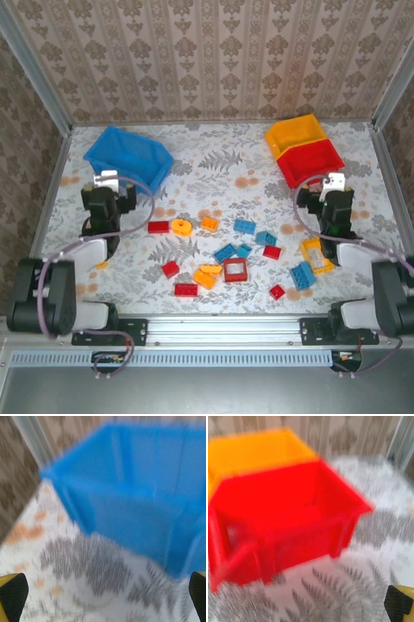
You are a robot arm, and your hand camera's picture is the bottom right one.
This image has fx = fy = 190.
Figure out the distance from the fingertips to the red container at pixel column 283, row 518. (Unit: centimetres) Reply in plain English.
20.9 centimetres.
